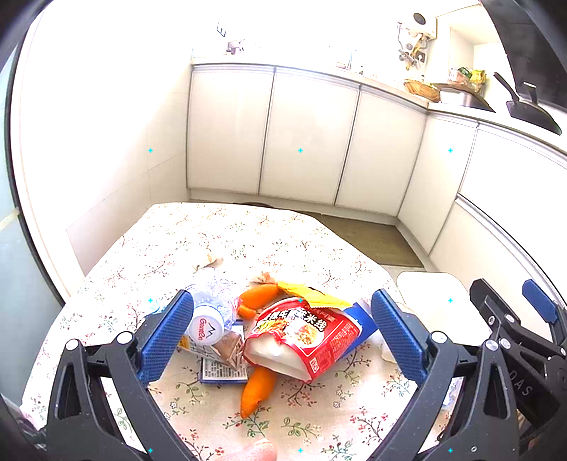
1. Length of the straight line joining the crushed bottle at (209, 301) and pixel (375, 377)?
Looks like 24.5 cm.
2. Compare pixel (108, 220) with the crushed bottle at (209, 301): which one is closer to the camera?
It's the crushed bottle at (209, 301).
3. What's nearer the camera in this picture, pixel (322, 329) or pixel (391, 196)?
It looks like pixel (322, 329) is nearer.
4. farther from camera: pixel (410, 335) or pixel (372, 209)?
That's pixel (372, 209).
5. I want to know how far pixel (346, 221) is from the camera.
That's 120.6 cm.
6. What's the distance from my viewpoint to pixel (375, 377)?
Depth: 23.6 cm.
